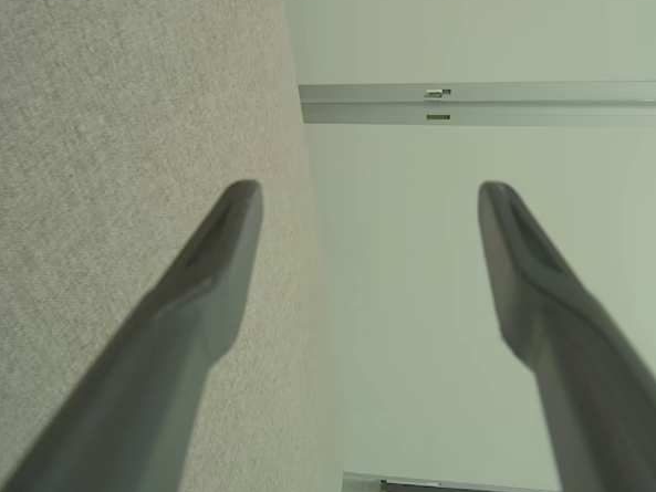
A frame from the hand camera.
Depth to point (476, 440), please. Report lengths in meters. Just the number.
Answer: 1.203
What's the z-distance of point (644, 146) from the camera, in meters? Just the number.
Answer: 0.718
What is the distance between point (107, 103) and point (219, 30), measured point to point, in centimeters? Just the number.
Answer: 10.8
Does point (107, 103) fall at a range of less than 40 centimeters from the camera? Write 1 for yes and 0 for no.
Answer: 1
